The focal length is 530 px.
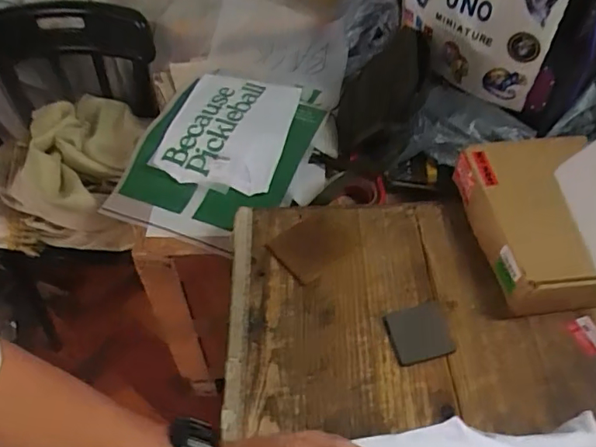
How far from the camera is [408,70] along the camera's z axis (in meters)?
0.949

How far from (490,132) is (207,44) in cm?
66.5

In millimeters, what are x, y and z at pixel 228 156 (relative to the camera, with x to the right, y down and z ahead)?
(-132, -128, 1017)

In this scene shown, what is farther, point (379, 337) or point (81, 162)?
point (81, 162)

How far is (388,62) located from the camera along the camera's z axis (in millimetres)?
1016

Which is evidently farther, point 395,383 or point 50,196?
point 50,196

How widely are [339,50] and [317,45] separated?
0.161 feet

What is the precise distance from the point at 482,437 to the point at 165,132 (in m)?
0.793

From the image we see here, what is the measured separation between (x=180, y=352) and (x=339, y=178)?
56.9 centimetres

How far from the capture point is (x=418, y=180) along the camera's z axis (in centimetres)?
97.3

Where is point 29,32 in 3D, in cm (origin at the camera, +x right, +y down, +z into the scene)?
(-56.6, -40.2, 112.9)

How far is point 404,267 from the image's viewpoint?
0.793m

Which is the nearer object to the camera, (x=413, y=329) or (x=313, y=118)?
(x=413, y=329)

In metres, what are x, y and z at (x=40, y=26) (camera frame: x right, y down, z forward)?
(-0.575, -0.440, 1.196)

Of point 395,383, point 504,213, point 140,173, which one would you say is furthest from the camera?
point 140,173

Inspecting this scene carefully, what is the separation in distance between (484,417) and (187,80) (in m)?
0.923

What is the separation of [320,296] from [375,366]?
5.07 inches

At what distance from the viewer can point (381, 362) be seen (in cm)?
70.3

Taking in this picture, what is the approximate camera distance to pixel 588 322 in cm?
73.2

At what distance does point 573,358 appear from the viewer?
2.310 ft

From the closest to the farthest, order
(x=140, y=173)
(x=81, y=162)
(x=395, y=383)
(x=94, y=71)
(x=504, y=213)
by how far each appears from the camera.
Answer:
(x=395, y=383) < (x=504, y=213) < (x=140, y=173) < (x=81, y=162) < (x=94, y=71)

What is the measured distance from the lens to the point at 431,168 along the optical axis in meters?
0.973

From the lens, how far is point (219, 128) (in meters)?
1.043
